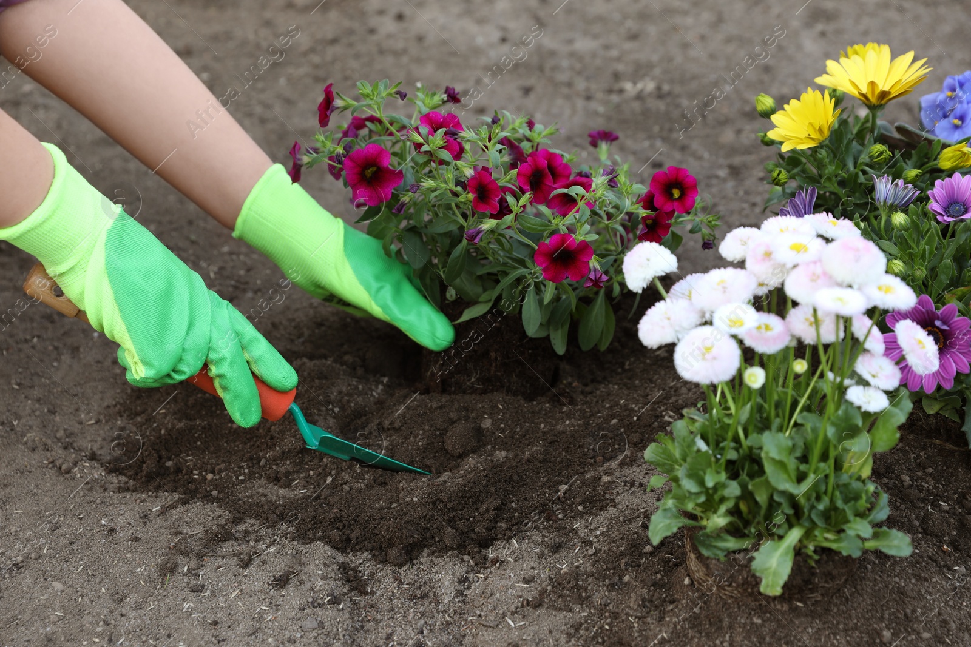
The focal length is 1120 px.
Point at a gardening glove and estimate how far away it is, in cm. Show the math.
Pixel: (336, 259)
Edge pixels: (249, 197), (451, 342)
Size in the image = √((451 - 249)² + (342 - 197)²) = 249 px
True size ≈ 21.1 cm
Depth = focal length × true size / size in the image = 1120 × 21.1 / 249 = 94.9 cm
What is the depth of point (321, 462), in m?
0.885
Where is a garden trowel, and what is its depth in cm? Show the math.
Pixel: (204, 382)
Edge pixels: (27, 281), (428, 472)
Size in the image = √((428 - 27)² + (472 - 281)²) = 444 px
True size ≈ 34.2 cm
Depth = focal length × true size / size in the image = 1120 × 34.2 / 444 = 86.3 cm
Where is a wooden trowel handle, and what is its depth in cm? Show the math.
Pixel: (200, 379)
Edge pixels: (25, 281), (286, 410)
Size in the image = √((286 - 25)² + (410 - 281)²) = 291 px
True size ≈ 21.8 cm
Depth = focal length × true size / size in the image = 1120 × 21.8 / 291 = 83.9 cm
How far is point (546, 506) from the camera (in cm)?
82.6
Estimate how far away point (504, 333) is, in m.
0.966
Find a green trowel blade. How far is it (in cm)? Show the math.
Pixel: (345, 446)
Edge pixels: (289, 410), (427, 473)
Size in the image = √((427 - 289)² + (473 - 410)²) = 152 px
True size ≈ 11.7 cm
Depth = focal length × true size / size in the image = 1120 × 11.7 / 152 = 86.2 cm
